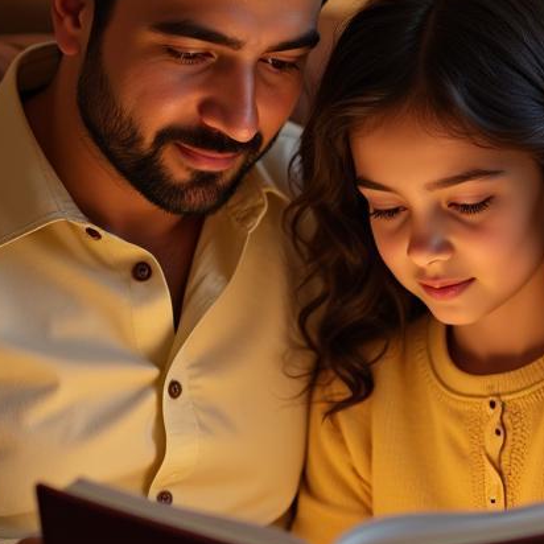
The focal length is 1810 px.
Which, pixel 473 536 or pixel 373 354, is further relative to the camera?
pixel 373 354

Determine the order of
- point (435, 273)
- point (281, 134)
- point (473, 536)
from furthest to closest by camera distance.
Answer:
point (281, 134)
point (435, 273)
point (473, 536)

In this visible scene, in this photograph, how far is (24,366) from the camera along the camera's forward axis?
1.57 m

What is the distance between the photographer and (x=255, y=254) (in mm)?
1722

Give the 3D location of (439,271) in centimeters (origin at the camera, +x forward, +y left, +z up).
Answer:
(153, -14, 0)

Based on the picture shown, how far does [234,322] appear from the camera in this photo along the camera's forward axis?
1678mm

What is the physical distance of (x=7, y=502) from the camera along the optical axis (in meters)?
1.55

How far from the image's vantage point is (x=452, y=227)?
1537mm

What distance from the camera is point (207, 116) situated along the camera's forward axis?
1592mm

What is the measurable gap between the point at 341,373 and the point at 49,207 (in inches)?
12.7

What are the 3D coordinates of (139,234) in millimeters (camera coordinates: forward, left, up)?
(1709, 125, 36)

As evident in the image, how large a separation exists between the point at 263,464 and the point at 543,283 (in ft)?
1.01

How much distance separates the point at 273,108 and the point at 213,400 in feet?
0.89

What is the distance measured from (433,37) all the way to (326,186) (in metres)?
0.19

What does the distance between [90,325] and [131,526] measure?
0.46 metres

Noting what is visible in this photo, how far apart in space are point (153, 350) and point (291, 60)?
0.95 ft

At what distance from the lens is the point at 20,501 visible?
1559mm

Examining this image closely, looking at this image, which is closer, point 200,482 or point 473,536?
point 473,536

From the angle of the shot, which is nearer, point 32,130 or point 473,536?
point 473,536

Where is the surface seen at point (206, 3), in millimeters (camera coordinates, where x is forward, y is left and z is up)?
(1567, 56, 233)

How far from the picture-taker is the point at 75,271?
161 cm

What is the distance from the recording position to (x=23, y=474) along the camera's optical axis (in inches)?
61.3

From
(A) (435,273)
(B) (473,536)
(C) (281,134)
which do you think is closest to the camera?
(B) (473,536)
